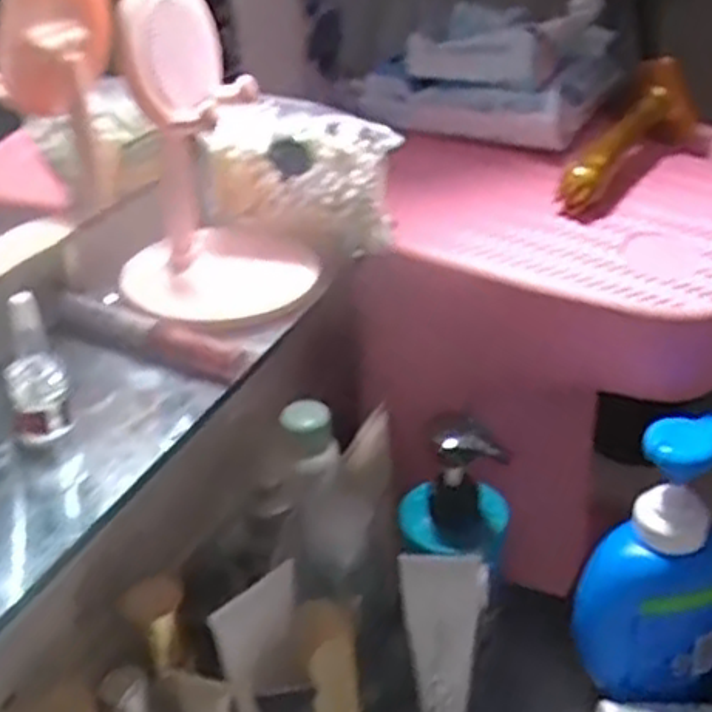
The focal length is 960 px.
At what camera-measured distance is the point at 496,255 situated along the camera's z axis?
608 mm

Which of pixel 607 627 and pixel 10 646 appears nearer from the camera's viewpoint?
pixel 10 646

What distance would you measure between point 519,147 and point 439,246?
131 mm

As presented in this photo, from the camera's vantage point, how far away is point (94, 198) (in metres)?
0.535

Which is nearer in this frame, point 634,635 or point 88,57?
point 88,57

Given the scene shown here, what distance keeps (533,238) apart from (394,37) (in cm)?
26.4

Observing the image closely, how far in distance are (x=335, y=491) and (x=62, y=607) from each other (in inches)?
7.02

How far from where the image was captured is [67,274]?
49.1cm

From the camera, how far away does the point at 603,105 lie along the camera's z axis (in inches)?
29.85

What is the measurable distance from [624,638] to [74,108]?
1.541ft

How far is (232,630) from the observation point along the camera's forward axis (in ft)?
1.889

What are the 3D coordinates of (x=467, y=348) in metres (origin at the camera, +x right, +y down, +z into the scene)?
(0.079, -0.006, 0.679)

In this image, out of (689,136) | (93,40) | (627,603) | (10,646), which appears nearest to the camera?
(93,40)

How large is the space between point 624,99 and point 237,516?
434 mm

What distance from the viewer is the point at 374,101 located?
723mm

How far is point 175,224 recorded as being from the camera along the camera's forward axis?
1.673 feet

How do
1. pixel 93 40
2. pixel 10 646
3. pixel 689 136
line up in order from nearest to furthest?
pixel 93 40 → pixel 10 646 → pixel 689 136

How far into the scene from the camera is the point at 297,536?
655 millimetres

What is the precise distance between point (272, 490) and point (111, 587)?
0.132m

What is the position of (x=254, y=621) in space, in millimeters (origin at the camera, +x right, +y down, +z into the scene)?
(-59, 155, 580)

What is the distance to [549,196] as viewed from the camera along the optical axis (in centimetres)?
65.3

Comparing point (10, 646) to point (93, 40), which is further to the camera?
point (10, 646)

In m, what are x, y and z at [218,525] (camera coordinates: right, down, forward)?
(-0.093, 0.115, 0.672)
